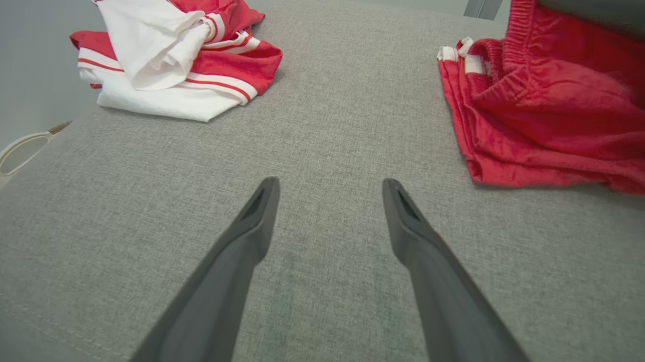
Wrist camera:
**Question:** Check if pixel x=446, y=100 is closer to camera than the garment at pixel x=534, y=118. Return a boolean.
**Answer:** False

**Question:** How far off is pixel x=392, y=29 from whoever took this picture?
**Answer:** 29.0 cm.

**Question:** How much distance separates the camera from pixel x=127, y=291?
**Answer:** 13.5 cm.

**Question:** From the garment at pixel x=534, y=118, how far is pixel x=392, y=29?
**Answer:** 20.1 cm.

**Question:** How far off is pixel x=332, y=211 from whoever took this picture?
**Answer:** 15.4 cm.

